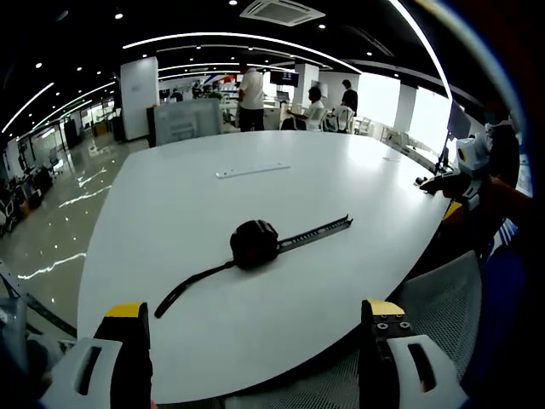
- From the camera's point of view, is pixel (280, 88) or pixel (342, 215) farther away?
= pixel (280, 88)
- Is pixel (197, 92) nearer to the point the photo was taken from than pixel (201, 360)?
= No
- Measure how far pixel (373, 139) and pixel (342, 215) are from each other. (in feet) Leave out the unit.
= 5.5
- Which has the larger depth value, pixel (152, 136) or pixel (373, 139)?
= pixel (152, 136)
